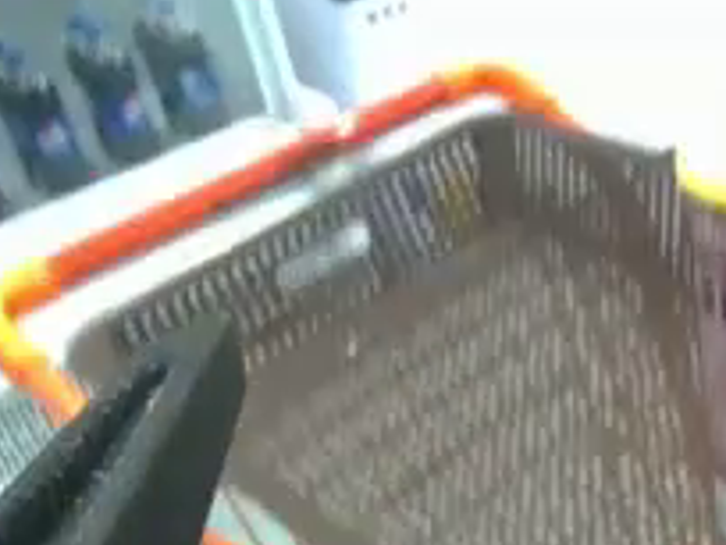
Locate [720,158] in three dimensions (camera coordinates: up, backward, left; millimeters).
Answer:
(43, -430, -133)

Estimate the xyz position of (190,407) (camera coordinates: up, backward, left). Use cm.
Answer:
(-1.4, -12.2, 1.7)

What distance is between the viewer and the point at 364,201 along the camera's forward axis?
769mm

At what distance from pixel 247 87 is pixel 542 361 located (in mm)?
1158

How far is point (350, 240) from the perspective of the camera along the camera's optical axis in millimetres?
769

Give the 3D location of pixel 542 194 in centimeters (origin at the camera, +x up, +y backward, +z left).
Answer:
(5.1, -77.5, -11.8)

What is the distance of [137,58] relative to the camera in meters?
1.74

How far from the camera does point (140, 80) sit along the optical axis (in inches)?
68.40

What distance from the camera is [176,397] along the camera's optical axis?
121mm

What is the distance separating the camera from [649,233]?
0.71 meters

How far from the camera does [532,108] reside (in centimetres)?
77.7

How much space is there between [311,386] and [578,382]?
0.17 meters

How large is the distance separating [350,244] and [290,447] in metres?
0.14

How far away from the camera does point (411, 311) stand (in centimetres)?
76.8

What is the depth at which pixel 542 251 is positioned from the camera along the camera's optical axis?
773 mm

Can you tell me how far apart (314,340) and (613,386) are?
0.684 ft
